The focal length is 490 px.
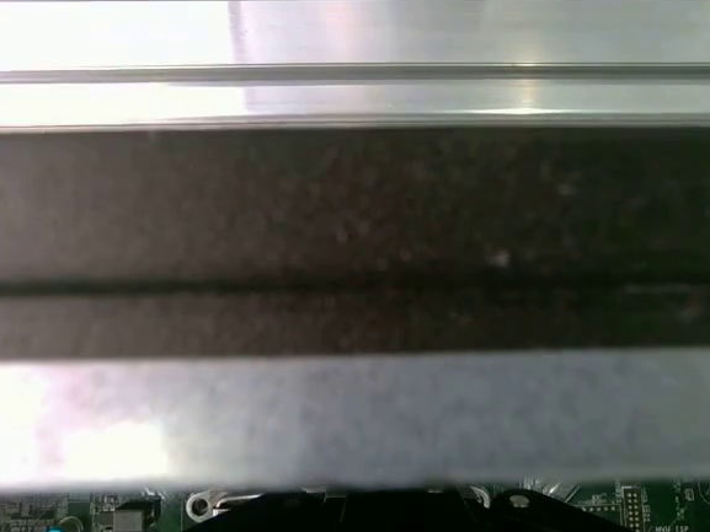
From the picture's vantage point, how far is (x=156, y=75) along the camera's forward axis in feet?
0.682

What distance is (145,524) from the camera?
0.162 meters

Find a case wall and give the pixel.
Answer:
(367, 243)

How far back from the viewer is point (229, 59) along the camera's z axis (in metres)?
0.206

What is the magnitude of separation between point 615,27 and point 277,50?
14.7 centimetres

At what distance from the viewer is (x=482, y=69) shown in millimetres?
209

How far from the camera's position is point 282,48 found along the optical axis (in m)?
0.206

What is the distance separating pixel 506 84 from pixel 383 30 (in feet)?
0.193

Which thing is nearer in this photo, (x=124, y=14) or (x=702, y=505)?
(x=702, y=505)

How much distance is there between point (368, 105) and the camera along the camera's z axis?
0.693ft

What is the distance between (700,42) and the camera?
0.675 feet

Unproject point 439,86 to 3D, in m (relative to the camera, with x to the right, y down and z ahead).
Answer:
(0.037, -0.078, 0.210)

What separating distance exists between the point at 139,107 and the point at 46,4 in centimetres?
5.8

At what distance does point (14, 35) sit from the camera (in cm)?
20.7

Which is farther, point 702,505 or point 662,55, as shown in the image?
point 662,55

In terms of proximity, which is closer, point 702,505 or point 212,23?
point 702,505

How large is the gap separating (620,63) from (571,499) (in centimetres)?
17.8

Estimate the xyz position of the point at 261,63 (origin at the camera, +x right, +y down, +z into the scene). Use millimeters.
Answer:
(-40, -86, 205)
